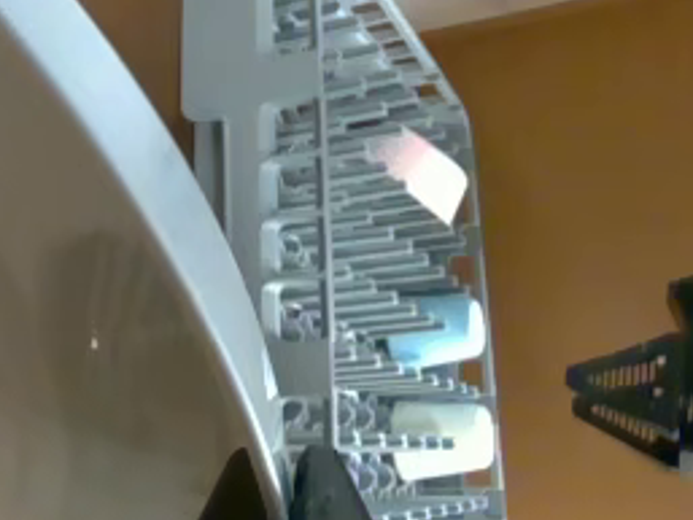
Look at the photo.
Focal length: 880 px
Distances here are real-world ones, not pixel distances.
(1) How far is the spot at pixel (589, 335) away from the spot at pixel (357, 432)?
Solution: 46.9 cm.
(2) Depth reading at the spot at pixel (292, 297)?
Solution: 54.6 cm.
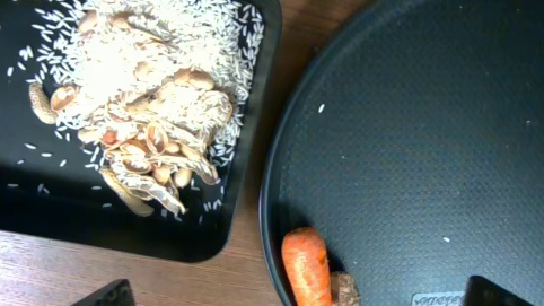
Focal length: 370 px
(3) How far is the spot at pixel (479, 12) away from the spot at pixel (222, 134)?
Solution: 20.6 cm.
(4) Depth reading at the spot at pixel (367, 254)?
Solution: 29.9 cm.
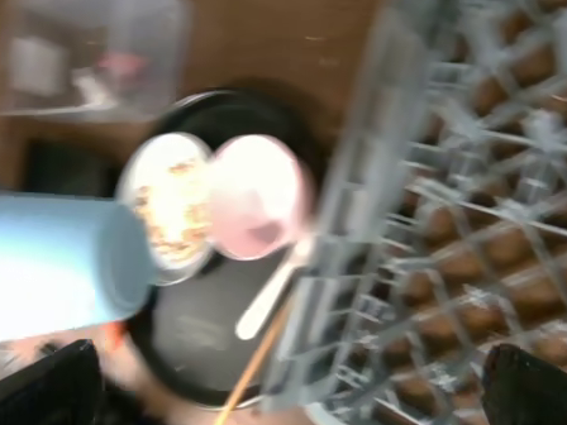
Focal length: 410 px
(5) How far is the spot at pixel (566, 249) away from the spot at pixel (481, 194)?
Solution: 6.8 cm.
(6) Depth reading at the spot at pixel (365, 25)?
Solution: 39.4 cm.
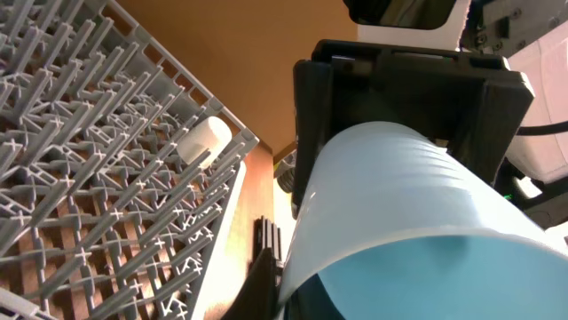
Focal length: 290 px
(7) How far is the spot at pixel (414, 83) away from the spot at pixel (455, 12)?
Solution: 3.5 cm.
(8) Depth reading at the spot at pixel (455, 12)?
Solution: 13.3 cm.
